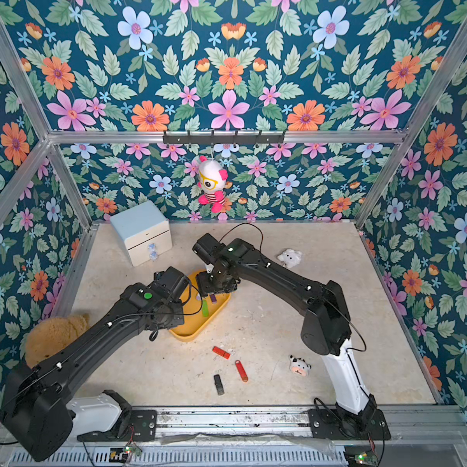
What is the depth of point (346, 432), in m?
0.721
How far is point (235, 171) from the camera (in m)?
1.083
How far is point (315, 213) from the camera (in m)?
1.243
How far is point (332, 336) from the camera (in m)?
0.549
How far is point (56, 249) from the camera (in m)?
1.061
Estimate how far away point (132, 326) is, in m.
0.514
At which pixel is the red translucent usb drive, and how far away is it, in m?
(242, 371), 0.842 m
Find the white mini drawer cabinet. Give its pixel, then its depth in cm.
(145, 230), 98.5 cm
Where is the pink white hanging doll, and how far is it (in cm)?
(213, 183), 99.1 cm
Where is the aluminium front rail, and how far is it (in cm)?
(232, 436), 73.6 cm
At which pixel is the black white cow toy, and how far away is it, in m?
(299, 366), 0.831 m
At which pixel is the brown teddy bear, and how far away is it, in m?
(49, 332), 0.701 m
